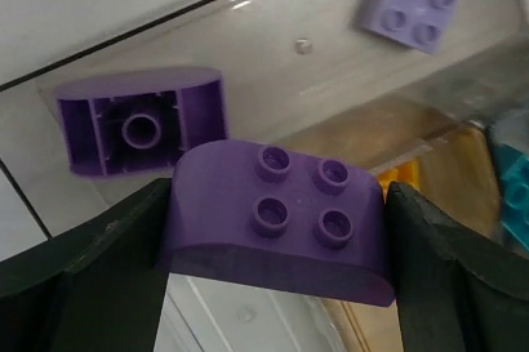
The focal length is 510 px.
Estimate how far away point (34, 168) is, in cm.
21.9
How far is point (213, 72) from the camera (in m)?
0.198
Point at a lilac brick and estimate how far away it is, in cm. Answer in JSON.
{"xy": [407, 4], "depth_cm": 20.9}
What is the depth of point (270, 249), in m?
0.113
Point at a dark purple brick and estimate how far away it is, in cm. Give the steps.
Position in the image: (276, 217)
Edges: (171, 200), (385, 237)
Apparent size = √((385 - 171)² + (237 - 200)²) = 217 px
Real size ≈ 5.3 cm
Distance from the camera = focal length × real size / apparent size = 510 × 5.3 / 217 = 12.5 cm
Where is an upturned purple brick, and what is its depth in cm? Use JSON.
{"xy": [141, 123], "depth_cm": 18.5}
